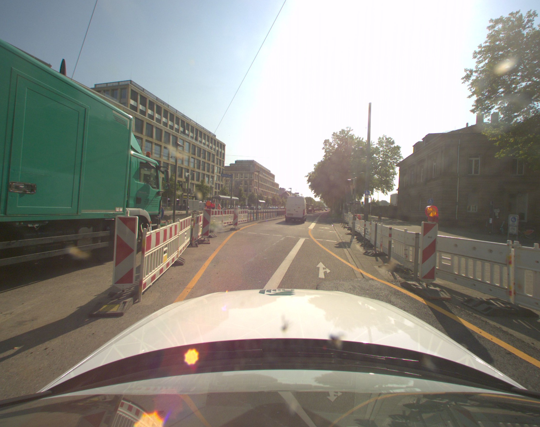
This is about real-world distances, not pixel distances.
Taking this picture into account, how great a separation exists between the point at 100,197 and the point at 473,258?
7590 millimetres

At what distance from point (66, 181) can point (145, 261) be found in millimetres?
2193

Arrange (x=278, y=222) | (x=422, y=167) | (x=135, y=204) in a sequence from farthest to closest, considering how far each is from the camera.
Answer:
(x=422, y=167) > (x=278, y=222) > (x=135, y=204)

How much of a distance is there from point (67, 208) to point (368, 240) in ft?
33.5

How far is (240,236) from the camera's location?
10193 mm

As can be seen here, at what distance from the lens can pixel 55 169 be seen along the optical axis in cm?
382

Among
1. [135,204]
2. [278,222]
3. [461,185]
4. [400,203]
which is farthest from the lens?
[400,203]

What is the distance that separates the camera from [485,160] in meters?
21.7

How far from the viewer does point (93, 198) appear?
4582 millimetres

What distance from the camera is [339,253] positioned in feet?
24.7

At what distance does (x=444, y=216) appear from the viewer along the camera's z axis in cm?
2277

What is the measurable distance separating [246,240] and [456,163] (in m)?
25.3

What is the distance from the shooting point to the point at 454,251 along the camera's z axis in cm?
438

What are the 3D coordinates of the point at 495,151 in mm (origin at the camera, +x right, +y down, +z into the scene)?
(22989, -6241, 21471)

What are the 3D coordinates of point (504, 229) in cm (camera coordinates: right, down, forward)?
(1907, 129, 1733)

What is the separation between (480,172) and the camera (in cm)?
2199

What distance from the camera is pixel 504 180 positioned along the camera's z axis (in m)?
21.2

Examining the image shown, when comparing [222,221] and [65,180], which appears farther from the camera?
[222,221]

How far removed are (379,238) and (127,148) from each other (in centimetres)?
844

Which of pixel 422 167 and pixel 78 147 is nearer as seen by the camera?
pixel 78 147

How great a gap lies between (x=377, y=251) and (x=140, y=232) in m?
7.14

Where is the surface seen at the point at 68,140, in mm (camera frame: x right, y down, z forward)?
(-3672, -1312, 3990)

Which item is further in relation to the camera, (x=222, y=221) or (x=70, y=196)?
(x=222, y=221)
